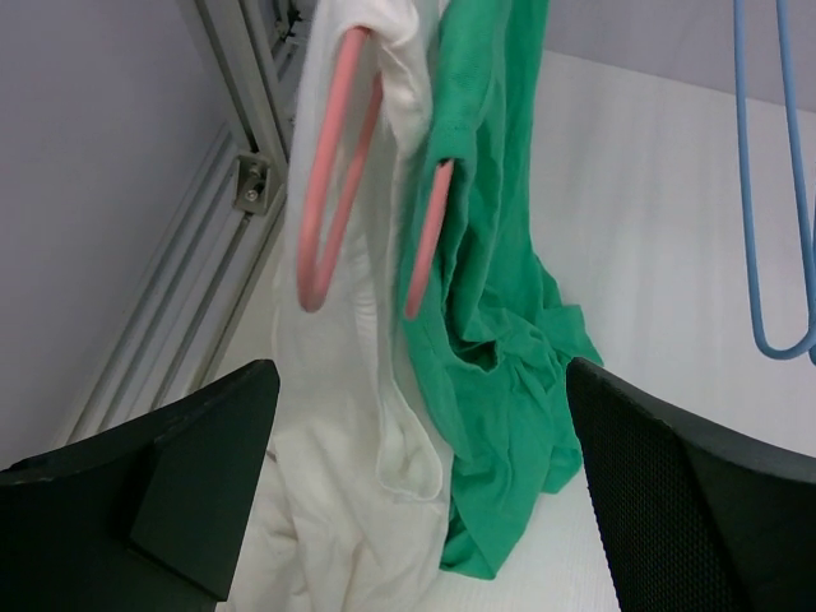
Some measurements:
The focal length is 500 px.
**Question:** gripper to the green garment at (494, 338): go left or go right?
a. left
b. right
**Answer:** b. right

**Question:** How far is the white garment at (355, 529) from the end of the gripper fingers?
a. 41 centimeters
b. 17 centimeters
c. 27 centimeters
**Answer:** c. 27 centimeters

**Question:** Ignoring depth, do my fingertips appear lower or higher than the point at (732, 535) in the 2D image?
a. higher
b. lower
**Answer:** a. higher

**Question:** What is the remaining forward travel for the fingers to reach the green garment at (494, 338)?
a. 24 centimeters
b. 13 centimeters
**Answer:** b. 13 centimeters

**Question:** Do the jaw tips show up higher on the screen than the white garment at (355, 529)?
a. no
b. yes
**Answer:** b. yes

